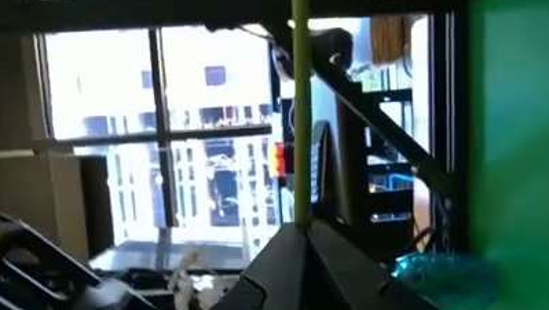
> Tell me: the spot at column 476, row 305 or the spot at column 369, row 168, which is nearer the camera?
spot at column 476, row 305
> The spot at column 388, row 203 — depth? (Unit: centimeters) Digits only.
82.9
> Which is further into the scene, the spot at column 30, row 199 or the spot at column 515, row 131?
spot at column 30, row 199
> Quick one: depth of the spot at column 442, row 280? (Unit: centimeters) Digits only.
50.4
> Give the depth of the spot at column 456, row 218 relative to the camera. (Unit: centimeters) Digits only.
55.6
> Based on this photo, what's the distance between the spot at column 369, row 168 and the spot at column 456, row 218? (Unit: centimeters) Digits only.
28.7
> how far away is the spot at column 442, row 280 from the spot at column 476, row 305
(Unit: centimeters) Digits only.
5.0
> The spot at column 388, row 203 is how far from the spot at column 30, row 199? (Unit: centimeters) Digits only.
330.1
